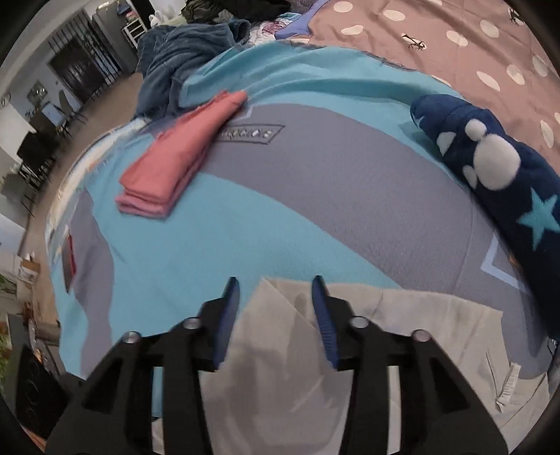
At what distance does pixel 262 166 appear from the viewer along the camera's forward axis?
23.0 cm

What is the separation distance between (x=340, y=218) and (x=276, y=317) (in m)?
0.092

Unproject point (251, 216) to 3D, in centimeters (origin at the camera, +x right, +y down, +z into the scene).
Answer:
(-2.2, -1.0, 19.2)

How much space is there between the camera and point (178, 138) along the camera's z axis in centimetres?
35.1

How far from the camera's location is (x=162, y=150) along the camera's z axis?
0.363 meters

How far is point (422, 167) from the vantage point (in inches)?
7.31

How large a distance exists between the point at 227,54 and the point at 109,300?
2.036 feet

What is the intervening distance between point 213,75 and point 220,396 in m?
0.614

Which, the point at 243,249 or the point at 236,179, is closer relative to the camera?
the point at 243,249

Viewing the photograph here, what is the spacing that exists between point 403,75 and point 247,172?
332 mm

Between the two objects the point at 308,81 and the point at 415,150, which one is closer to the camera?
the point at 415,150

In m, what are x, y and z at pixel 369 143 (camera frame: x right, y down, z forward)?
(0.103, -0.093, 0.209)

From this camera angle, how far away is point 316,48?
354 mm

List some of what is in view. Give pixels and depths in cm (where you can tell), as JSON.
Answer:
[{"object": "crumpled dark blue cloth", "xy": [182, 56], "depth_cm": 40.8}, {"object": "spotted pink sheet", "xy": [437, 46]}, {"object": "blanket", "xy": [315, 182], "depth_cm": 19.4}, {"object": "star", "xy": [539, 220]}]

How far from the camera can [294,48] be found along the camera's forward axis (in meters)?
0.380

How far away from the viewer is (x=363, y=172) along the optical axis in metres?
0.189

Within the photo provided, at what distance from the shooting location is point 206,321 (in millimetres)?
80

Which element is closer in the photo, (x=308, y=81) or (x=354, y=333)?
(x=354, y=333)
